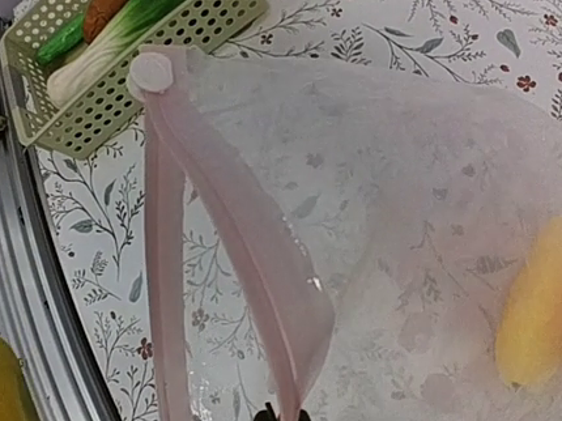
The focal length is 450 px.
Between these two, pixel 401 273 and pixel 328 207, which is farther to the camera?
pixel 328 207

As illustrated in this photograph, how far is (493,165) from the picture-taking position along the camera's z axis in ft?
1.070

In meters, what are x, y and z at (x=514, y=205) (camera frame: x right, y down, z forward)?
(0.181, -0.003, 0.313)

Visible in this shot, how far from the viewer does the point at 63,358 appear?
0.403 meters

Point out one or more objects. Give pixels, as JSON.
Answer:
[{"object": "pinkish zipper strip", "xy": [248, 268]}, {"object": "clear bag", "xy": [418, 190]}]

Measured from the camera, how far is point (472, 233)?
320mm

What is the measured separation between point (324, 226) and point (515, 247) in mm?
151

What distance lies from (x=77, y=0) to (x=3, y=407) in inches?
21.24

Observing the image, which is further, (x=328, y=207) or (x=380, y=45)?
(x=380, y=45)

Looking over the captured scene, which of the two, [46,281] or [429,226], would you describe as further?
[46,281]

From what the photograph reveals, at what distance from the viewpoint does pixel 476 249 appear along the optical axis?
316 millimetres

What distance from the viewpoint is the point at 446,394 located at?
0.293m

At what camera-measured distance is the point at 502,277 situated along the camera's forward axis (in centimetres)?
30.3

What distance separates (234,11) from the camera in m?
0.408

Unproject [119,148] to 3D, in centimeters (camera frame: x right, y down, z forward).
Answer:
(-17.0, -6.5, 44.7)

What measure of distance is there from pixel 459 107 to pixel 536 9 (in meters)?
0.143

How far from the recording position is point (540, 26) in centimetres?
34.3

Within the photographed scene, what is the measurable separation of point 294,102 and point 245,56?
0.278 feet
